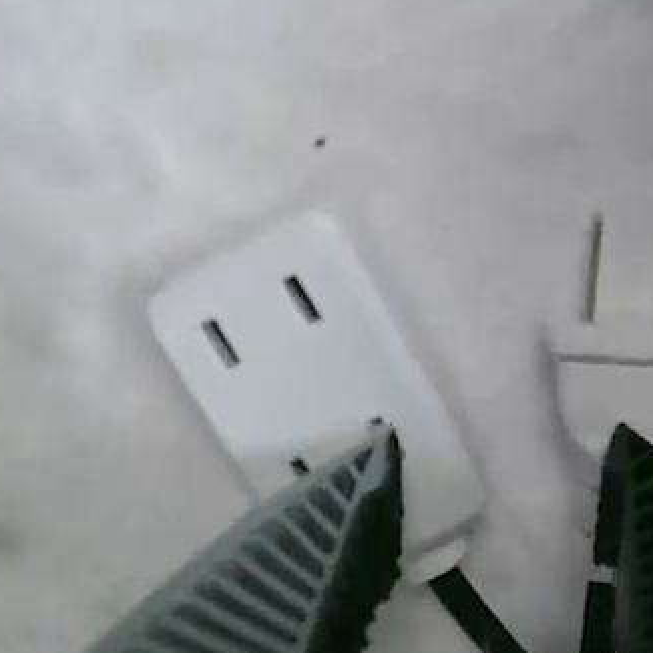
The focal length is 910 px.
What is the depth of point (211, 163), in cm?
12.4
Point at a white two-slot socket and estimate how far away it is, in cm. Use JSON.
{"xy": [278, 332], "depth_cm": 13.2}
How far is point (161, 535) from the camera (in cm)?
14.7
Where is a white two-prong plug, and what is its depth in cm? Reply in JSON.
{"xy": [621, 372], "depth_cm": 13.1}
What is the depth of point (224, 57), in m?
0.118
